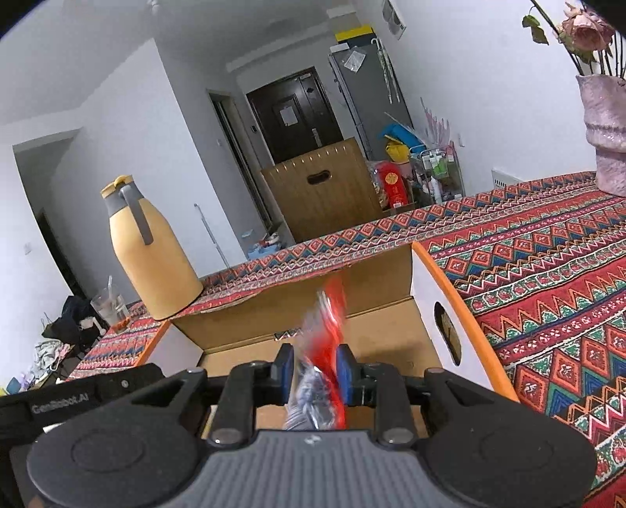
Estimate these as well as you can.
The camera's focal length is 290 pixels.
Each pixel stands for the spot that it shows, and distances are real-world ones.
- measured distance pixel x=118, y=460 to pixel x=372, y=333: 280 mm.
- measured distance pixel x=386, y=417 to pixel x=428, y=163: 1912 mm.
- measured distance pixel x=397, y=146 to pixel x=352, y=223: 1660 mm.
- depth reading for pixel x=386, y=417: 65 mm.
